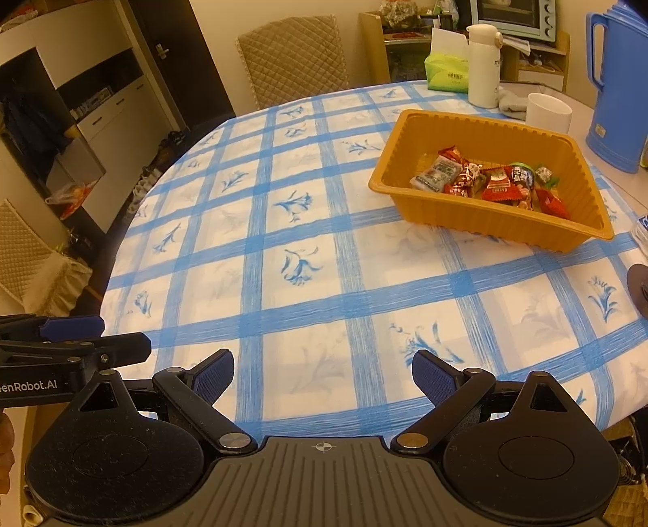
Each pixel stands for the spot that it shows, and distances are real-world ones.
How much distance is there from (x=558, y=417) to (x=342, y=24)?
62.28 inches

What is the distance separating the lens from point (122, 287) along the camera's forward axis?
406 mm

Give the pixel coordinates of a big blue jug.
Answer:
(619, 93)

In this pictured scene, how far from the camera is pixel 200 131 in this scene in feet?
8.864

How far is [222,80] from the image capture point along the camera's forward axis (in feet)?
4.065

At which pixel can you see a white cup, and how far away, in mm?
[548, 111], 322 mm

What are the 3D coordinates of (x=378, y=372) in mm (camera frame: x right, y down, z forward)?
(48, 81, 255)

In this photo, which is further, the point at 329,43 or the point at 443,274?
the point at 329,43

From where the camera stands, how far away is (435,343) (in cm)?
25.8

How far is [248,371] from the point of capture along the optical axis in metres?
0.282

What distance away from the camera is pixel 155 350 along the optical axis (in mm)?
321

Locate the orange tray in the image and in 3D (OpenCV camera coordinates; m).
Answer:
(425, 207), at (0.109, -0.078, 0.307)

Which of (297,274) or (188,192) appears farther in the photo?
(188,192)

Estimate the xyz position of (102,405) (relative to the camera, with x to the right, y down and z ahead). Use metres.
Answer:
(-0.064, 0.037, 0.065)

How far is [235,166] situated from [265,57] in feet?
2.883

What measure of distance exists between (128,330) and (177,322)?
0.090 m

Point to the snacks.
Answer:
(490, 182)

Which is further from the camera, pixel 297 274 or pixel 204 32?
pixel 204 32

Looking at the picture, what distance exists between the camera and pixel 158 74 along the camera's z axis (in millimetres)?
2252

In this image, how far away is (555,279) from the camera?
259 mm

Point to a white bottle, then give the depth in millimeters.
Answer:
(484, 67), 426 millimeters

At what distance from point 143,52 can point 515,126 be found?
3325 millimetres
